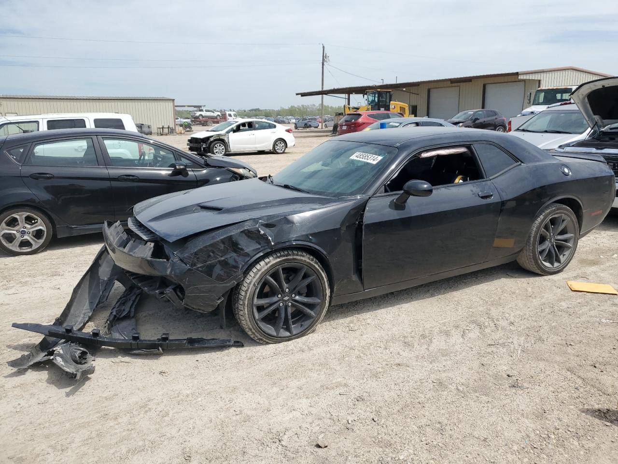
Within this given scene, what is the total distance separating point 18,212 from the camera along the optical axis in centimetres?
636

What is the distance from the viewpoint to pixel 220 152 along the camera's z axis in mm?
20375

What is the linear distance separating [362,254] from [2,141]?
518cm

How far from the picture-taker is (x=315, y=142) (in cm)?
2905

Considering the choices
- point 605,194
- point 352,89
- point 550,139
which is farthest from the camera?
point 352,89

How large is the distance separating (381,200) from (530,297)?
185 cm

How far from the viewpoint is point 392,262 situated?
4234mm

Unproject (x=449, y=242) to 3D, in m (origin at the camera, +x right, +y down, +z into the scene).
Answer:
(1.24, 0.10, 4.49)

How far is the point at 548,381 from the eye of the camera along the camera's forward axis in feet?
11.1

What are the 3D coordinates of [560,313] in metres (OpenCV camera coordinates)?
(2.21, 0.72, 4.48)

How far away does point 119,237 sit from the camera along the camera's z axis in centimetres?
420

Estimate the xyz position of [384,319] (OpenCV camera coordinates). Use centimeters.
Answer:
(65, 75, 437)

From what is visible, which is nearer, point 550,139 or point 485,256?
point 485,256

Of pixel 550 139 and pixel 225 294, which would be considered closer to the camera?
pixel 225 294

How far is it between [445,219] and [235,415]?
244cm

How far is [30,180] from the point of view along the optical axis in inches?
251

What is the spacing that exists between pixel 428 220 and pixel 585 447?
2.08 m

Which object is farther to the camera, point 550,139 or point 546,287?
point 550,139

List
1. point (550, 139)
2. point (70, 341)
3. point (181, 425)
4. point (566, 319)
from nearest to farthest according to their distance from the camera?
point (181, 425)
point (70, 341)
point (566, 319)
point (550, 139)

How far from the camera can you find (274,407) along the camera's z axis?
10.3 feet

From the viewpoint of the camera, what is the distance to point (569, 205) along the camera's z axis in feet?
17.8

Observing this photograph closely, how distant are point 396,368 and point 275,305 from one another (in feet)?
3.25

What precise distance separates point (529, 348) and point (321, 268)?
168 cm
